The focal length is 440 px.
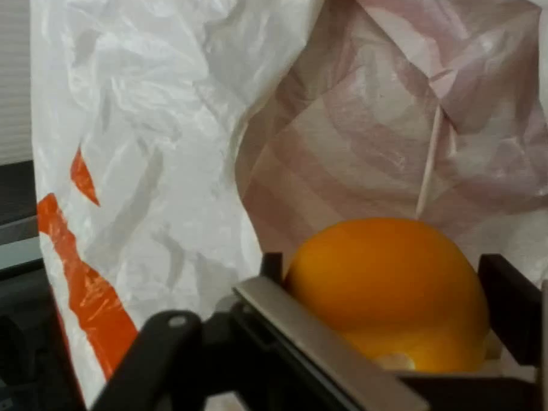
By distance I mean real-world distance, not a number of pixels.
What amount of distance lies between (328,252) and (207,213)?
0.163 feet

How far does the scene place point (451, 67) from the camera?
6.90 inches

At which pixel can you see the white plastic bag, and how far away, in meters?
(153,114), 0.167 meters

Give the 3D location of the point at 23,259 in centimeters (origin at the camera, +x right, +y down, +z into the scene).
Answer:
(-115.0, 24.9, 210.8)

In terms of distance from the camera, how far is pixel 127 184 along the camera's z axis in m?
0.167

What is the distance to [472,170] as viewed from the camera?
0.633ft

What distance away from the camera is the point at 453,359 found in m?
0.120

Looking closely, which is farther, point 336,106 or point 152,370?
point 336,106

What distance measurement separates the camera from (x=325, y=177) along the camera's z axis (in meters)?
0.256

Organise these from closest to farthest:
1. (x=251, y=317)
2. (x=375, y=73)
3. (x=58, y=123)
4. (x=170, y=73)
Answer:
(x=251, y=317)
(x=170, y=73)
(x=58, y=123)
(x=375, y=73)

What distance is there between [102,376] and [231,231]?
0.229ft

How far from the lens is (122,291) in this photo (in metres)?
0.159

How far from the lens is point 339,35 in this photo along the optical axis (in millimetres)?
232

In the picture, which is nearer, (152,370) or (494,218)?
(152,370)

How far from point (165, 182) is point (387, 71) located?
0.125 metres

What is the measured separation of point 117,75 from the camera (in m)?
0.173

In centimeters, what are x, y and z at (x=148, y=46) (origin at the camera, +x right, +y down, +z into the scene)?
(-4.6, -5.9, 16.8)

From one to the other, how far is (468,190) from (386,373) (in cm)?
14.2
